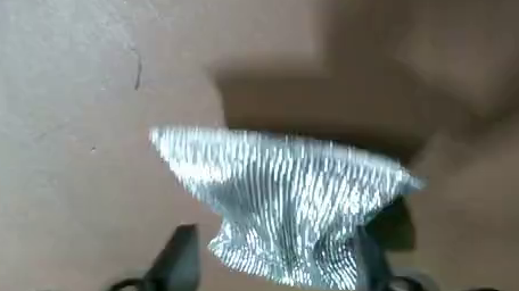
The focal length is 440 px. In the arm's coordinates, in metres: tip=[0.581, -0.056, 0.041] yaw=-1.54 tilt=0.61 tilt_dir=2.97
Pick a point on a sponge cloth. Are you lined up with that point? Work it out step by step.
Sponge cloth: at (290, 193)
Going straight down, the gripper lands at: (279, 239)
Error right in the picture ≈ 0.004 m
Error up in the picture ≈ 0.022 m
Picture right, in the arm's axes = (cos(yaw), sin(yaw)) = (cos(-1.54), sin(-1.54)) = (0.031, -1.000)
Picture up, in the arm's axes = (-sin(yaw), cos(yaw)) = (1.000, 0.031)
Move = error right × picture right + error up × picture up = 0.004 × (0.031, -1.000) + 0.022 × (1.000, 0.031) = (0.022, -0.003) m
New position = tip + move = (0.581, -0.056) + (0.022, -0.003) = (0.603, -0.059) m
Length of the move = √(0.022² + (-0.003)²) = 0.022 m
Lined up (within 0.02 m)? 0.022 ≥ 0.02, so no
